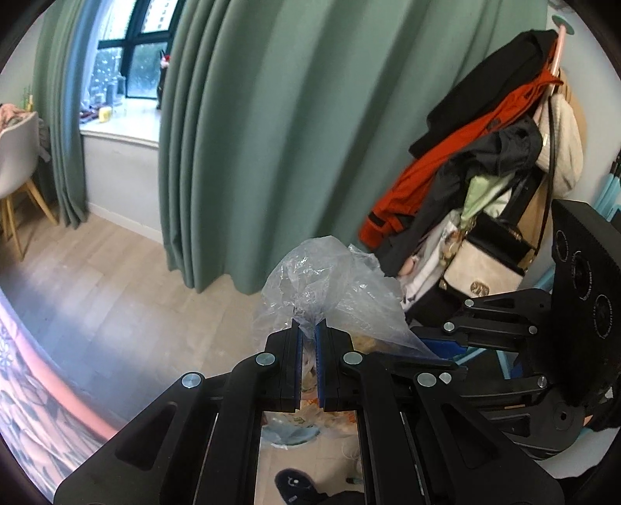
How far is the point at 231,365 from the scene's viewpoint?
82.5cm

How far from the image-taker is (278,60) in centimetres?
48.4

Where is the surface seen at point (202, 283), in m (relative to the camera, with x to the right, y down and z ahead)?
(-0.476, 0.138, 0.998)

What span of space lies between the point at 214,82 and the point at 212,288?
873mm

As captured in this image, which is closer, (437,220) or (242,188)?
(437,220)

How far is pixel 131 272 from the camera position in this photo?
0.93 m

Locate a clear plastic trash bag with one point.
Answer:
(330, 284)

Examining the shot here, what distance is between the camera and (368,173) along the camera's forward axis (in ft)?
2.35

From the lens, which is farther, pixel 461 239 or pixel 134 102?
pixel 134 102

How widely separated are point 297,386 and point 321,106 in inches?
26.50

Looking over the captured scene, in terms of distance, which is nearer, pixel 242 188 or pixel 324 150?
pixel 324 150

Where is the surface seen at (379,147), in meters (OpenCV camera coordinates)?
(0.215, -0.318, 0.657)

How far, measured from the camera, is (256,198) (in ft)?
2.52

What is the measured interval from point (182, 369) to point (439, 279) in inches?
36.31

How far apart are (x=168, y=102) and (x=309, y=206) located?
58.6cm

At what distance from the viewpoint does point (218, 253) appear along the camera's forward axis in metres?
1.00

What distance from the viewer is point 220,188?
2.514ft

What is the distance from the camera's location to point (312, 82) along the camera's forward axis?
0.52 m
